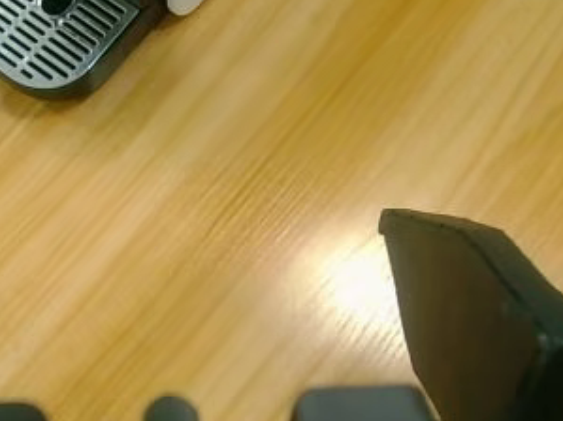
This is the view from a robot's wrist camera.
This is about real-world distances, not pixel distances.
The direct distance between the point at (x=53, y=190) and the point at (x=209, y=267) works out to 97 mm.
When the point at (x=516, y=202) and the point at (x=189, y=288) are compared by distance to the camera, the closer is the point at (x=189, y=288).
Comparing the point at (x=477, y=408) with the point at (x=290, y=280), the nearer to the camera is the point at (x=477, y=408).
